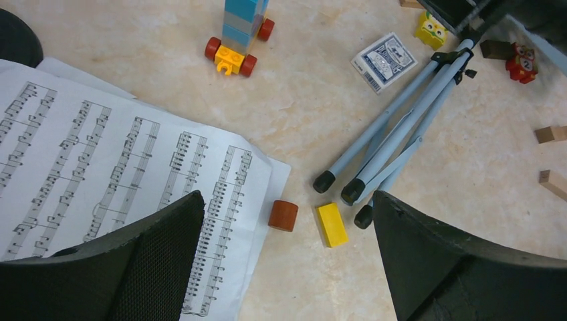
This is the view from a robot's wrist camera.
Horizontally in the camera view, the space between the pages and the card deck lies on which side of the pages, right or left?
right

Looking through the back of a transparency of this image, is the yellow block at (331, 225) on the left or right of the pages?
left

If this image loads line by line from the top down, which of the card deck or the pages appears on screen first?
the card deck

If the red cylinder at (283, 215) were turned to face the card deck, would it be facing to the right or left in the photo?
right

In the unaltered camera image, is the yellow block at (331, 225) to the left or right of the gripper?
right

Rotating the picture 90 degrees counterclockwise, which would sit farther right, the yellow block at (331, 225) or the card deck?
the yellow block

